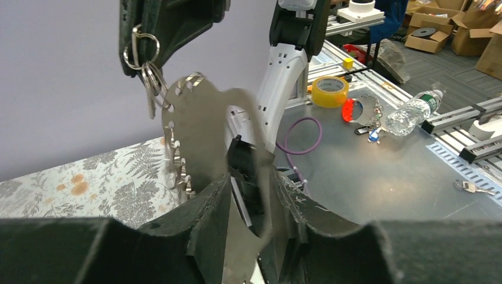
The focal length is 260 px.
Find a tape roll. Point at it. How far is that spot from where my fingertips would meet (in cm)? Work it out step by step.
Where the fingertips would meet: at (248, 176), depth ≈ 14.9 cm
Tape roll: at (330, 90), depth ≈ 78.4 cm
Forward = object depth − fingertip depth = 78.4 − 14.9 = 63.5 cm
Right of the fingertips ≈ 24.2 cm
Down from the fingertips ≈ -18.5 cm
Total distance = √(forward² + right² + down²) = √(63.5² + 24.2² + (-18.5)²) = 70.4 cm
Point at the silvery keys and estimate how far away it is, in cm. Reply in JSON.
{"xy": [469, 187], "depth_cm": 51.2}
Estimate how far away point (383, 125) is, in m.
0.670
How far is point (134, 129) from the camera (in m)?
0.702
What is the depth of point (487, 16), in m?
2.293
